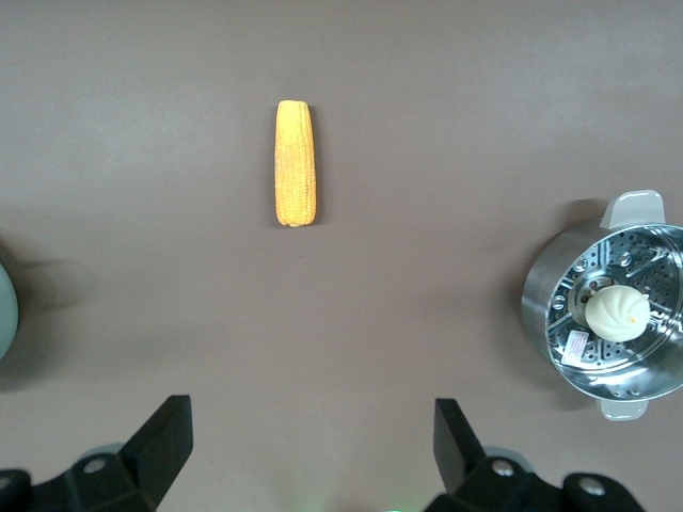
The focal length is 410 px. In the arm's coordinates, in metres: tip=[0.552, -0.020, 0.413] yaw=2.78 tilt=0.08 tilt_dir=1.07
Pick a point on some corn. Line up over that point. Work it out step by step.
Corn: at (295, 160)
Spot straight below the gripper: (336, 240)
Offset right in the picture ≈ -0.049 m
Offset up in the picture ≈ 0.108 m
Picture right, in the arm's axes = (cos(yaw), sin(yaw)) = (cos(2.78), sin(2.78)) = (-0.935, 0.354)
Picture up, in the arm's axes = (-sin(yaw), cos(yaw)) = (-0.354, -0.935)
Move = offset right * picture right + offset up * picture up = -0.049 * (-0.935, 0.354) + 0.108 * (-0.354, -0.935) = (0.008, -0.118) m
Goal = tip + move = (0.552, -0.020) + (0.008, -0.118) = (0.560, -0.138) m
Length of the move = sqrt(0.008^2 + (-0.118)^2) = 0.118 m
Lined up to begin with (within 0.02 m)? 0.118 >= 0.02, so no
